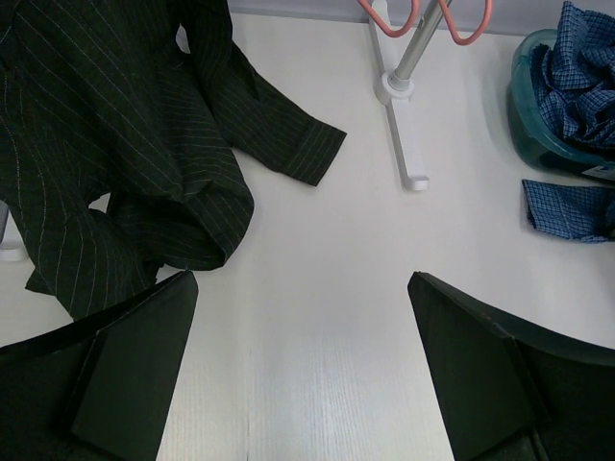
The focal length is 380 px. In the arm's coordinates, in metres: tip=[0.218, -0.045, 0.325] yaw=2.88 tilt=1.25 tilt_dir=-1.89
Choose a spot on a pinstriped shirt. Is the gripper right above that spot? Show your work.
Pinstriped shirt: at (125, 115)
Spot straight below the gripper: (264, 347)
Error right in the picture ≈ -0.120 m
Error up in the picture ≈ 0.144 m
Picture right, in the arm's axes = (cos(yaw), sin(yaw)) = (cos(2.88), sin(2.88)) = (-0.966, 0.259)
Picture up, in the arm's axes = (-sin(yaw), cos(yaw)) = (-0.259, -0.966)
Move = error right × picture right + error up × picture up = -0.120 × (-0.966, 0.259) + 0.144 × (-0.259, -0.966) = (0.079, -0.170) m
Target = tip + move = (0.218, -0.045) + (0.079, -0.170) = (0.297, -0.215) m
Length of the move = √(0.079² + (-0.170)²) = 0.187 m
Lined up (within 0.02 m)? 0.187 ≥ 0.02, so no
